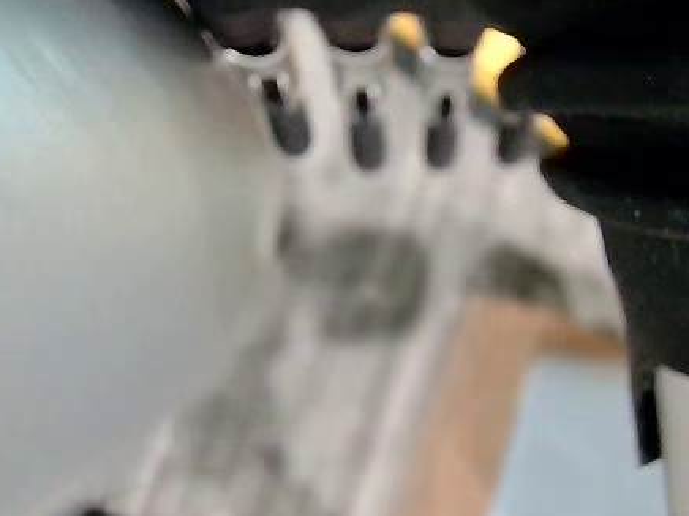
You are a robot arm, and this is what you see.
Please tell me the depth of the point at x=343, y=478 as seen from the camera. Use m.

Approximately 0.626 m

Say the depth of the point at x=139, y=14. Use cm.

Approximately 9.6 cm

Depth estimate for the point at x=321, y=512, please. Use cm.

Approximately 61.8 cm

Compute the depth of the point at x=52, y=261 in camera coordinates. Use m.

Approximately 0.086 m

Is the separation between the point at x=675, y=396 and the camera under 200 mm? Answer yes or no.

Yes

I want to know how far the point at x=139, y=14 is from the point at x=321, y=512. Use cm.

Approximately 64.2 cm

